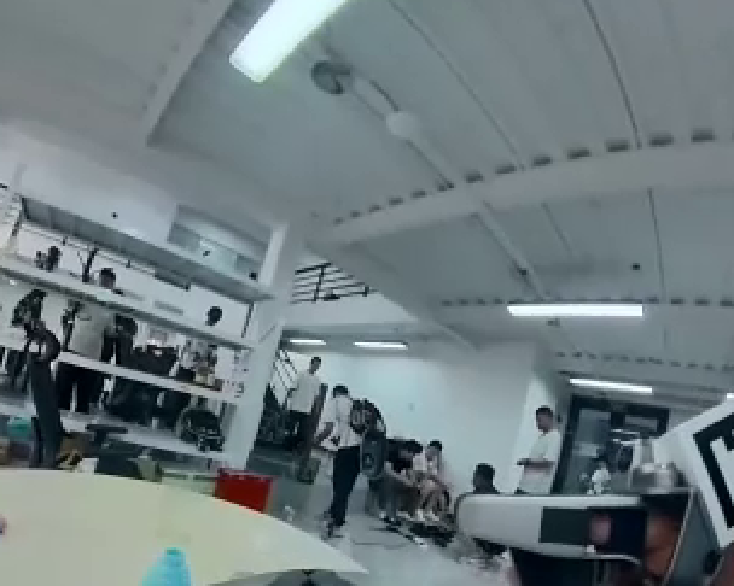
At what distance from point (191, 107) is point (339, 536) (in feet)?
11.762

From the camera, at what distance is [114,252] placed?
2.277m

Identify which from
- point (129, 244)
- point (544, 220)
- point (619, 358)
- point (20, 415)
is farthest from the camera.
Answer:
point (619, 358)

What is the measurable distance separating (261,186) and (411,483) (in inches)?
143.11

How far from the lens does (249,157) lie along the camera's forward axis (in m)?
2.811

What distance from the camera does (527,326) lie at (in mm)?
4437

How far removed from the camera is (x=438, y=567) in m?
2.540

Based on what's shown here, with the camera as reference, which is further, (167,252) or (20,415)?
(167,252)

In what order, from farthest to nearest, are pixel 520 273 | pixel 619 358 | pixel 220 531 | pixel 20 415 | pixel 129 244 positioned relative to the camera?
pixel 619 358 > pixel 520 273 > pixel 129 244 > pixel 20 415 > pixel 220 531

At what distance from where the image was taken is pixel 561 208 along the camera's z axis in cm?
250.4

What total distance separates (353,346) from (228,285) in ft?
11.273

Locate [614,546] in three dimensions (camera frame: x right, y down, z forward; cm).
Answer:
(13.5, 11.8, 14.4)

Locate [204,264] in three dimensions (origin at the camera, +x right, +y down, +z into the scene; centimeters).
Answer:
(-103.1, -22.2, 223.7)

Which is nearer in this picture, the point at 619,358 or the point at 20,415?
the point at 20,415

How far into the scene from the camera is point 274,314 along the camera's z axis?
9.120 ft

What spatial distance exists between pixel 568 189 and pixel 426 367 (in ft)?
11.757

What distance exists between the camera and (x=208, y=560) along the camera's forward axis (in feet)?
1.643

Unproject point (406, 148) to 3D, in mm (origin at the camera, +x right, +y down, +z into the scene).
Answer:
(267, -941, 2432)

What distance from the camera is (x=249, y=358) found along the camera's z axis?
8.420 ft

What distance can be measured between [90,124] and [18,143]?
203.93 inches

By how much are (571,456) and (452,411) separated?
2.104m

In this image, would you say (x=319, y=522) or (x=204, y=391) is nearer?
(x=204, y=391)

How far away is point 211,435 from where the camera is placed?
213.3cm
